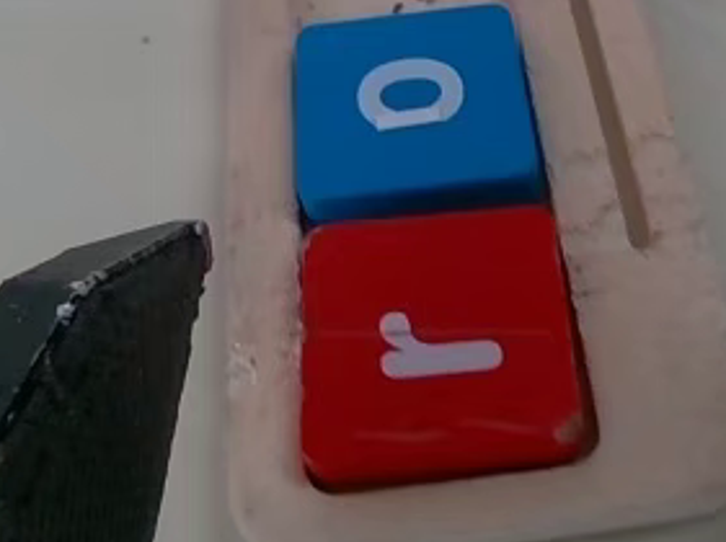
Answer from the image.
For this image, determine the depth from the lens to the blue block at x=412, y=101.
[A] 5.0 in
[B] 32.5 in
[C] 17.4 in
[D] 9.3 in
[A]
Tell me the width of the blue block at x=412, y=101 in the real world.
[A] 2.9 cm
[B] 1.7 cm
[A]
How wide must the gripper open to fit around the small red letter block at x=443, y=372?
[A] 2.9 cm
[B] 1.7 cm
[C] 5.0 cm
[A]
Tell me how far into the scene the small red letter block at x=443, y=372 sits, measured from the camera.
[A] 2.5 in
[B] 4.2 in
[B]
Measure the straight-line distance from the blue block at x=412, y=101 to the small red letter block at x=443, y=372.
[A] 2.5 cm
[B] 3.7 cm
[B]
